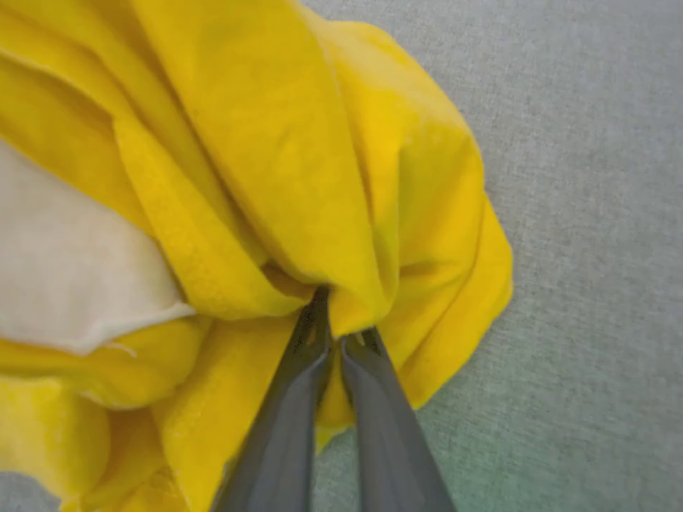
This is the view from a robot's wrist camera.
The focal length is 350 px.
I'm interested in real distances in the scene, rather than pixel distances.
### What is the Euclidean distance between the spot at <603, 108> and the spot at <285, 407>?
Just about 6.8 inches.

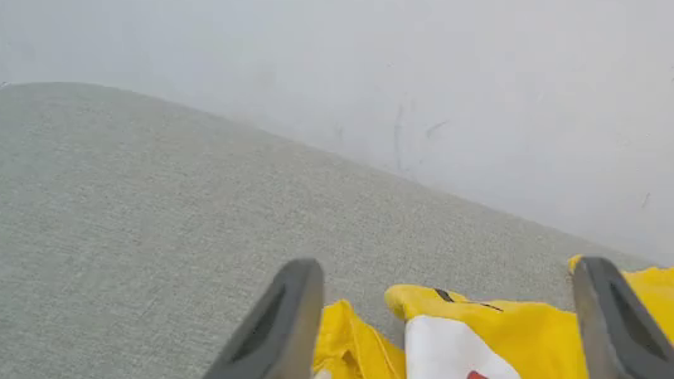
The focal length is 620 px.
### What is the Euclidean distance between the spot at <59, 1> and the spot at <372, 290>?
Just about 20.2 inches.

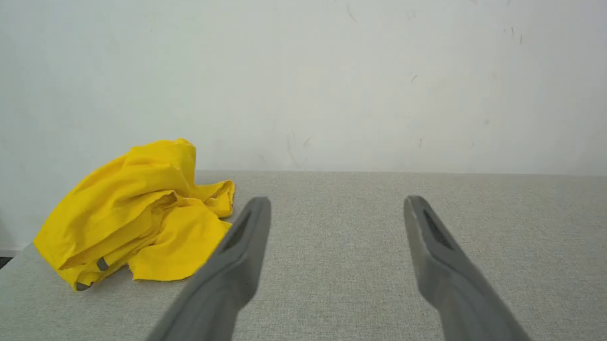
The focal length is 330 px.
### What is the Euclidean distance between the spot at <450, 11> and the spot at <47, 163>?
Just about 33.9 inches.

